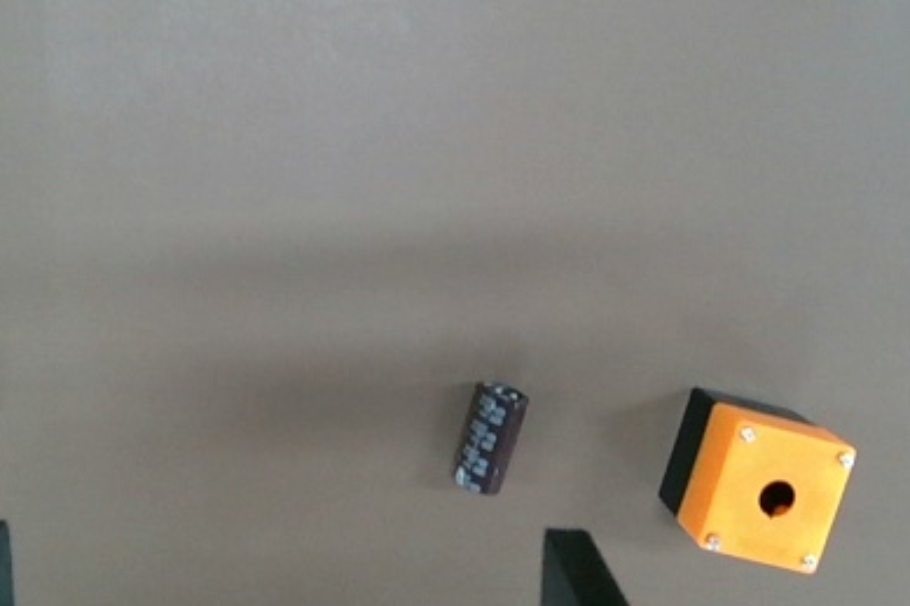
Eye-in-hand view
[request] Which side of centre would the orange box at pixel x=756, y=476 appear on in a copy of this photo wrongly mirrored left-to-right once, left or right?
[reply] left
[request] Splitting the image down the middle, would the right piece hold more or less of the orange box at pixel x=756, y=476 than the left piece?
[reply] more
